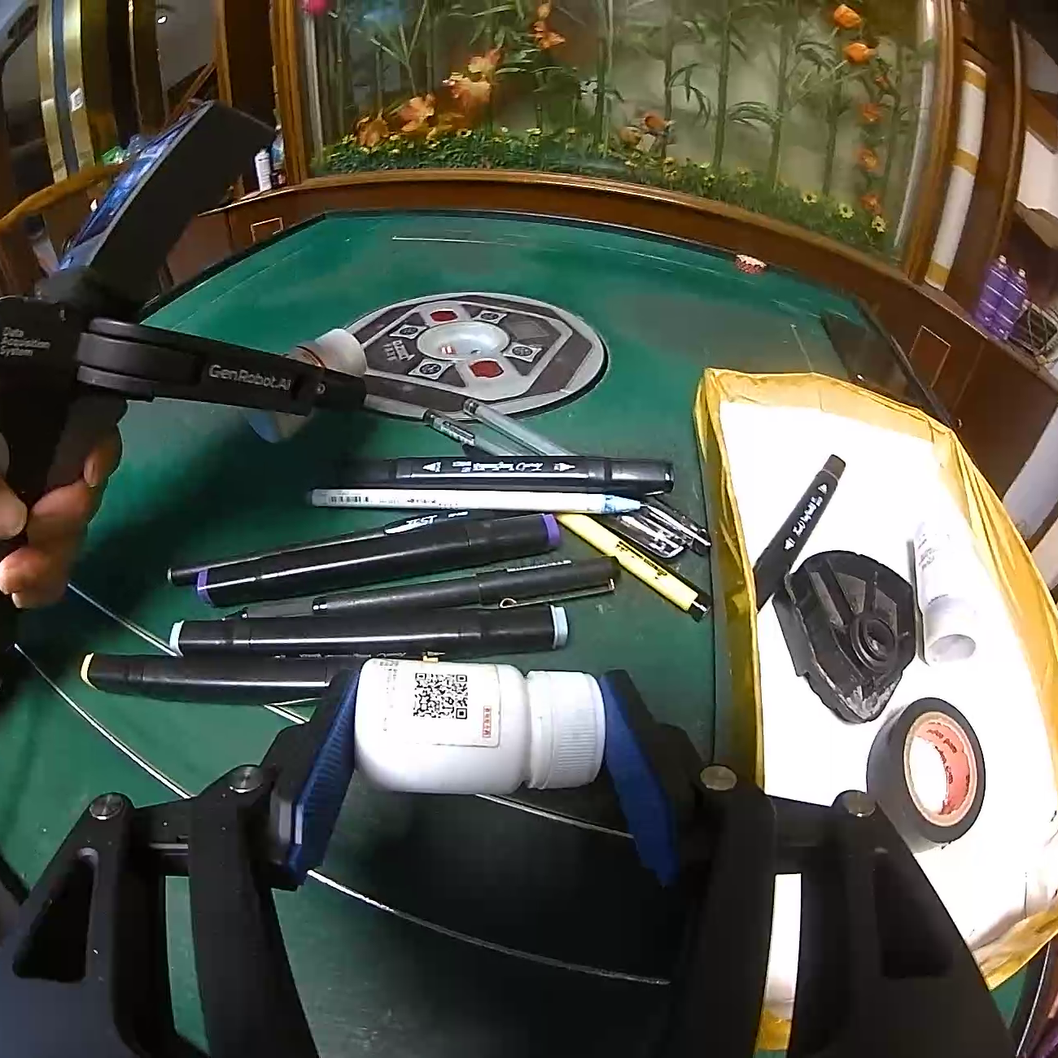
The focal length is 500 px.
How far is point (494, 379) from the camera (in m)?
0.29
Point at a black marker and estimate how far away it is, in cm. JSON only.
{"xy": [404, 633], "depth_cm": 16.4}
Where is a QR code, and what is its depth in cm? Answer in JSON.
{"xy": [436, 692], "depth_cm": 10.7}
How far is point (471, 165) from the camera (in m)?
1.07
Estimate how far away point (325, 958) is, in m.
0.11
